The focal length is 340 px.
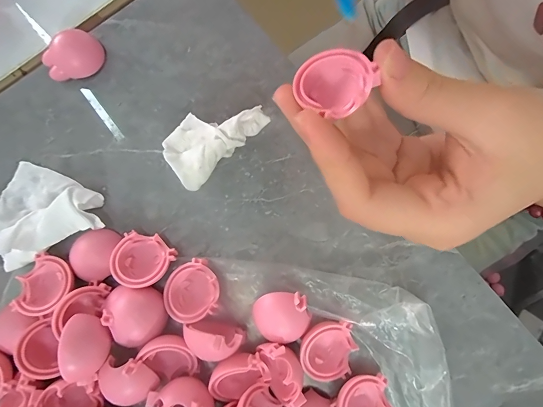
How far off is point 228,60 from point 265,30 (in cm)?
3.0

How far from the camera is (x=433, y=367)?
167 millimetres

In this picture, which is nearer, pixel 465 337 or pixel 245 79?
pixel 465 337

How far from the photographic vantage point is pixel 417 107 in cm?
13.0

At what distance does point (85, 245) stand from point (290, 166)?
120 mm

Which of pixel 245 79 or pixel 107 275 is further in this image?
pixel 245 79

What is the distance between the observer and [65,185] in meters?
0.19

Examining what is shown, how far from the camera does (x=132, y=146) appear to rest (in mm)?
201

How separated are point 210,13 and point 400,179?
160mm

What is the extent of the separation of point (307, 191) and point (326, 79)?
0.07 metres

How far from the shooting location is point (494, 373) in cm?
17.5

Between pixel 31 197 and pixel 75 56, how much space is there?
3.41 inches

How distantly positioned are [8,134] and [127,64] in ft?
0.27

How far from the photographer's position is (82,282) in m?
0.18

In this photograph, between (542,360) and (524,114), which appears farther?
(542,360)

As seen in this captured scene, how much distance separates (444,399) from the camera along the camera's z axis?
16.4 centimetres

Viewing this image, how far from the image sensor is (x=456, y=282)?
183 millimetres

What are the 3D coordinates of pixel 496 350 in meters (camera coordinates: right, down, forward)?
(0.119, 0.077, 0.177)

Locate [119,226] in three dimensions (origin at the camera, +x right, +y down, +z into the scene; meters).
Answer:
(-0.087, 0.013, 0.193)

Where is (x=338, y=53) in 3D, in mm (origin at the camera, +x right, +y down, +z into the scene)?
(26, -59, 132)

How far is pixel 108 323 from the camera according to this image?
16.2cm

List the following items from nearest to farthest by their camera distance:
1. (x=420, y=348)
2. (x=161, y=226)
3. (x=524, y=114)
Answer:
(x=524, y=114)
(x=420, y=348)
(x=161, y=226)

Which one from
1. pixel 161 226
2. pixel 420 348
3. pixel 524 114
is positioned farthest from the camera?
pixel 161 226
